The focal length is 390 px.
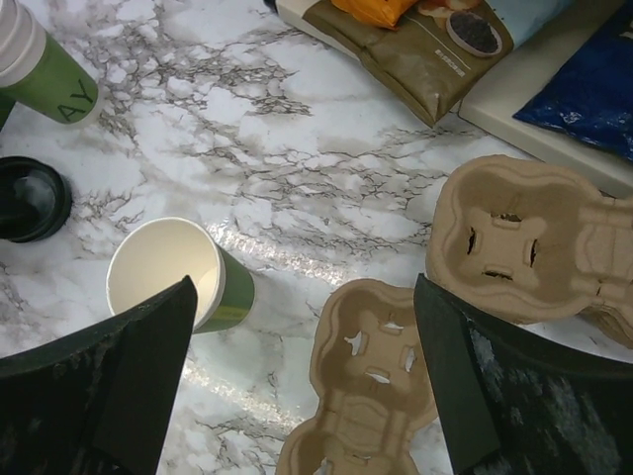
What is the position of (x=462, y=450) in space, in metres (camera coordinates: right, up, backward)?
(0.038, -0.057, -0.103)

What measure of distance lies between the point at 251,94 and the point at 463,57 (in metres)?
0.222

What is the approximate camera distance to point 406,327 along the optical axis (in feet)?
1.083

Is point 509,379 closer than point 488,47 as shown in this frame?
Yes

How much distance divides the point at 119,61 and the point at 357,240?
1.243ft

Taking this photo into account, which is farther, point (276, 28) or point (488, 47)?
point (276, 28)

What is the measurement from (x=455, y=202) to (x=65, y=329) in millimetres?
398

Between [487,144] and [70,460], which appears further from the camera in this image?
[487,144]

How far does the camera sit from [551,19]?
1.026ft

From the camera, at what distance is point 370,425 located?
27.8cm

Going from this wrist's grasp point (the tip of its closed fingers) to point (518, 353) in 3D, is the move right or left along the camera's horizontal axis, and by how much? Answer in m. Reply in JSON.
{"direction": "right", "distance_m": 0.047}

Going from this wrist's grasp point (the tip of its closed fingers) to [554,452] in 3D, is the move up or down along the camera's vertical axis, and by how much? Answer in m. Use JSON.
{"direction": "down", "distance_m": 0.016}

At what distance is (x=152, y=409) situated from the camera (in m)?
0.112

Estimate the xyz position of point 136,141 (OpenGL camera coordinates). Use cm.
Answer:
(-20.8, 11.2, -44.1)

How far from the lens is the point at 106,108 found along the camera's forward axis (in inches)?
18.20

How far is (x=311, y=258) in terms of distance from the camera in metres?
0.365

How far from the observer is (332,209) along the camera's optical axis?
373 mm

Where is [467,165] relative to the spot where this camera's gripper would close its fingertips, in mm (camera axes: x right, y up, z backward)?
(109, 71, -121)

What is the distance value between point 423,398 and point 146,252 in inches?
9.24

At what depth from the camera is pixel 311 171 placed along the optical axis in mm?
388

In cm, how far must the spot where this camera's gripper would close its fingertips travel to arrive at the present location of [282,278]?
21.9

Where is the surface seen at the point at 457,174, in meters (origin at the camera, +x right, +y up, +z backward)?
(0.096, 0.045, -0.269)

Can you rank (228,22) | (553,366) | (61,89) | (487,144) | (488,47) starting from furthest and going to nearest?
(228,22) > (61,89) > (487,144) > (488,47) > (553,366)

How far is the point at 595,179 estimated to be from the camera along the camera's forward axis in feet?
1.017

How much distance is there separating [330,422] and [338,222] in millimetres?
173

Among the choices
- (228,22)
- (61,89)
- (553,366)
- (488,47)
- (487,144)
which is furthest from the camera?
(228,22)

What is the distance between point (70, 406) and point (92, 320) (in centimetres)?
37.1
